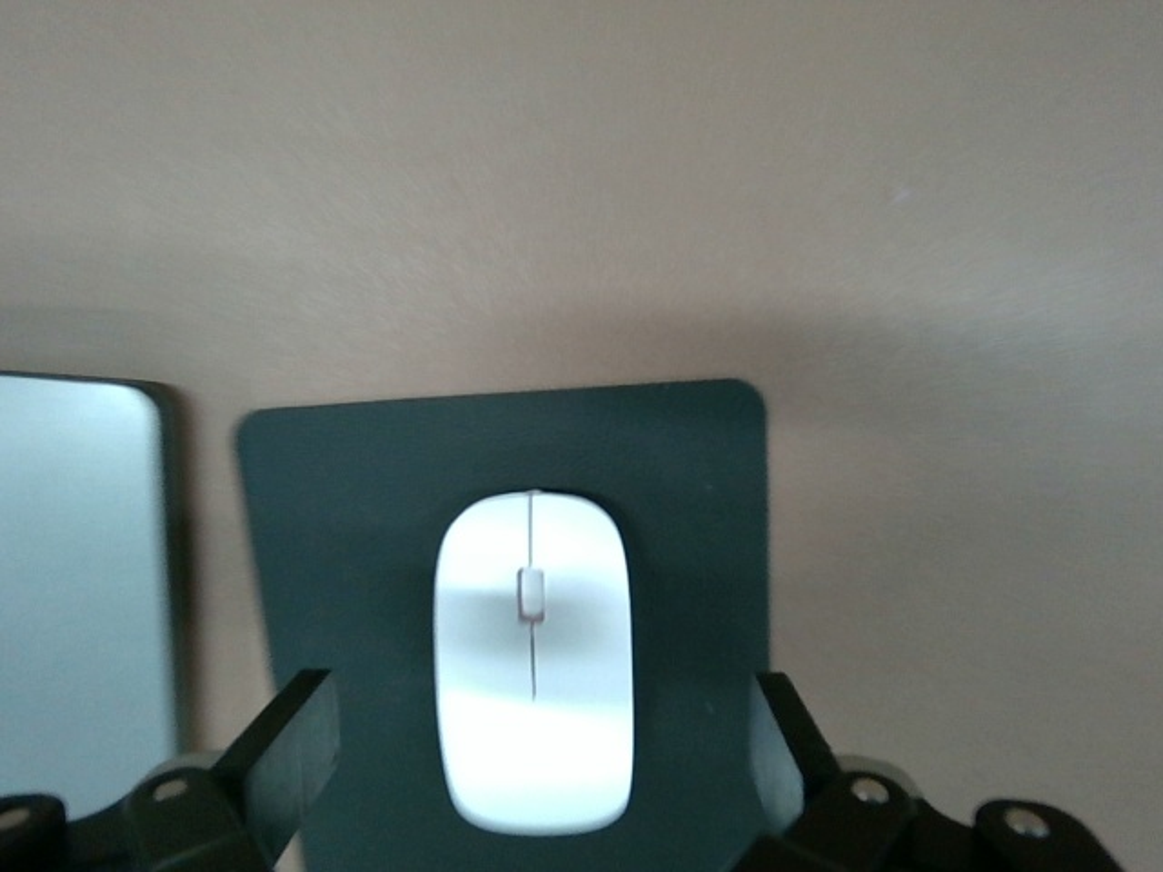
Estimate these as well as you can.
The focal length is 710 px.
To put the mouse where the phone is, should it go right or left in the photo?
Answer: left
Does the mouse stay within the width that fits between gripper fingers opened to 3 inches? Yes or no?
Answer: yes
